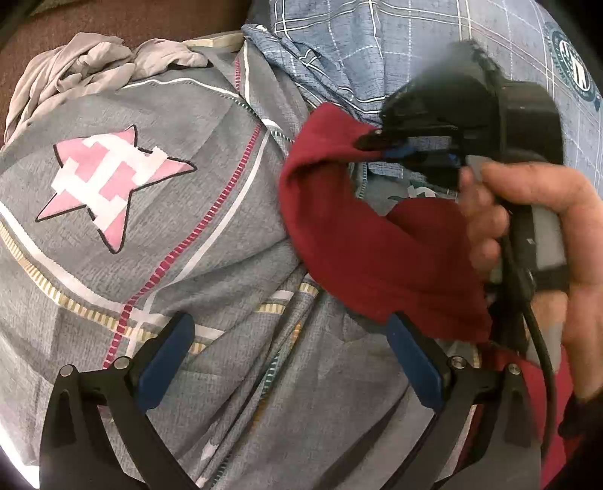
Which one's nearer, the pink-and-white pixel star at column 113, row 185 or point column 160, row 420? Point column 160, row 420 is closest.
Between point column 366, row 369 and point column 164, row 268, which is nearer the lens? Looks like point column 164, row 268.
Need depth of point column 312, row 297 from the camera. Looks like 6.0 in.
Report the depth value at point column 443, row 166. 4.5 in, roughly.
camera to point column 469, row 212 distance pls Approximately 3.9 in.
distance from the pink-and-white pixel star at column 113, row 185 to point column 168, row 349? Around 3.6 in.
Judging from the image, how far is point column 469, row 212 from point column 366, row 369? 4.4 in or so.
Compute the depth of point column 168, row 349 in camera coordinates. Point column 168, row 349 sits about 3.1 in away.
